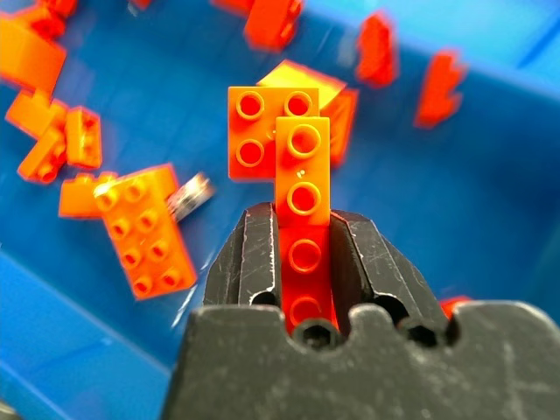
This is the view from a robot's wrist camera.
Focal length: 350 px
Operator: please estimate depth for the narrow orange brick at (x=304, y=187)
Robot: 10.3cm, roughly.
Operator: Say the depth of the point at (x=376, y=397).
Robot: 4.4cm or so.
Operator: Work out how far the point at (x=52, y=54) is from the camera's viewpoint.
Robot: The point at (x=52, y=54) sits about 20.3cm away.
Operator: How far back from the lens is the point at (x=262, y=391)?
Robot: It's roughly 4.5cm from the lens.
Operator: Need the closer of the point at (x=322, y=379) and the point at (x=139, y=326) to the camera.
Robot: The point at (x=322, y=379) is nearer the lens.
Operator: what depth is the point at (x=497, y=109) at
Robot: The camera is 15.5cm from the point at (x=497, y=109).
